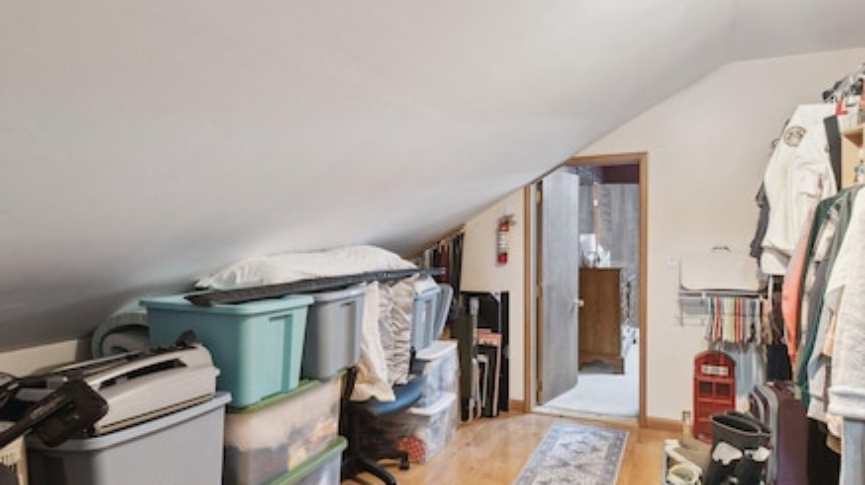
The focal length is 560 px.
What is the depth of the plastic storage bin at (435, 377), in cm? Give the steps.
Edge pixels: (435, 341), (435, 403)
Actual size: about 37.3 cm
Size in the image = 403 - 341 = 62 px
Distance = focal length * actual size / size in the image = 560 * 37.3 / 62 = 336.9 cm
